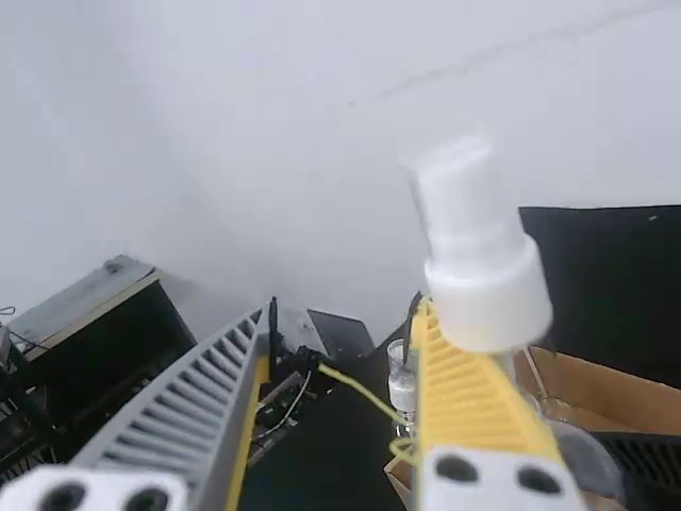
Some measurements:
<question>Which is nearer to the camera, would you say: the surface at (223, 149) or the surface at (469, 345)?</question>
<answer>The surface at (469, 345).</answer>
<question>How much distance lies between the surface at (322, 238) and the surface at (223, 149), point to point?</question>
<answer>32.1 centimetres.</answer>
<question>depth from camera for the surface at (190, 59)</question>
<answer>100.8 centimetres.</answer>
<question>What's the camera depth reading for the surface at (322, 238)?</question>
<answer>101.0 centimetres.</answer>
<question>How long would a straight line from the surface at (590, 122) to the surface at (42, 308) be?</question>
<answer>165.5 centimetres.</answer>
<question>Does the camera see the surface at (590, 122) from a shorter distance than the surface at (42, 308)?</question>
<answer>Yes.</answer>
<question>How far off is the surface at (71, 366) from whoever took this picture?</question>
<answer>156.9 centimetres.</answer>
